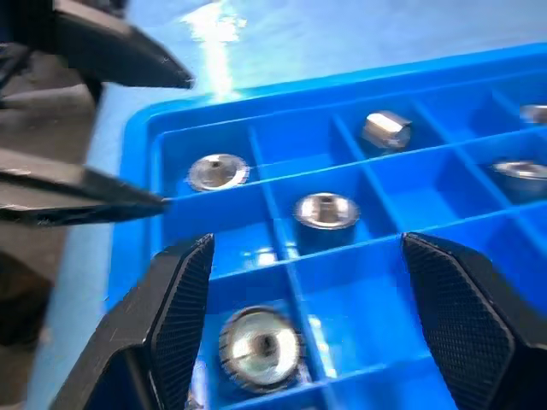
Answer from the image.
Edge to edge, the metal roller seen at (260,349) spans thirty-five millimetres.
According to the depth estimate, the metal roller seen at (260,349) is one hundred forty-two millimetres from the camera.
